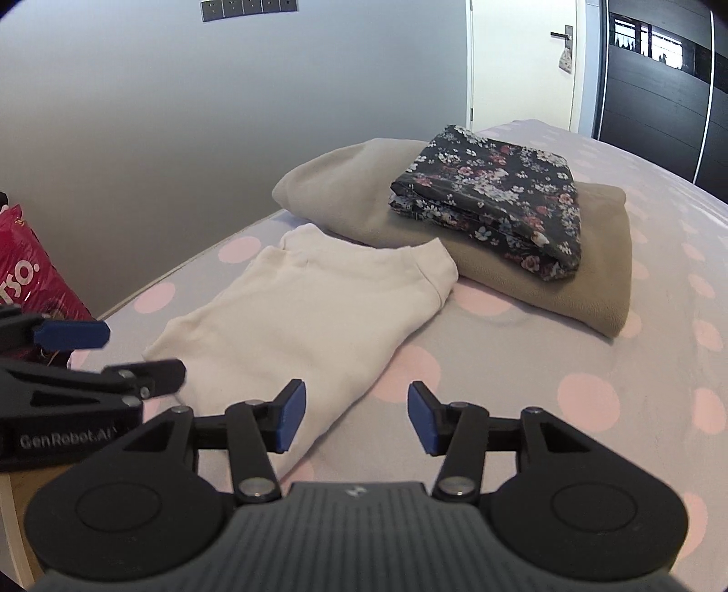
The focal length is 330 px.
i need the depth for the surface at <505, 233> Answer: 14 in from the camera.
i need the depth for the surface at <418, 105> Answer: 71 in from the camera.
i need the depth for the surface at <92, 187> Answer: 34 in from the camera.
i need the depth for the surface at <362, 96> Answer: 59 in from the camera.
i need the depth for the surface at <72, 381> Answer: 4 in from the camera.
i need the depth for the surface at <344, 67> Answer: 52 in from the camera.
